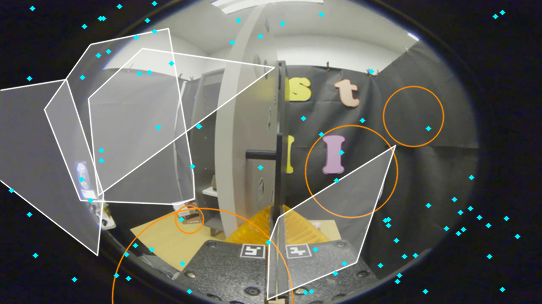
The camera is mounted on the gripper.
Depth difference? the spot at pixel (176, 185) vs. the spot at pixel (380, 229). 346 mm
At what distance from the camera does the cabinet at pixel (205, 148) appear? 569 mm
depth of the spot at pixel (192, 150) 490 mm
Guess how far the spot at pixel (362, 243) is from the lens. 841 mm
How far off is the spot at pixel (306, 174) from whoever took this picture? 948 mm
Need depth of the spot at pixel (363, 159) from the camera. 845 mm
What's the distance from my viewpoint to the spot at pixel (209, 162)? 594 mm
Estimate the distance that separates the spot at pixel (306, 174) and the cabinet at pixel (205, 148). 677 mm
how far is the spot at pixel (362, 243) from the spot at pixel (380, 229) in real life 340 mm
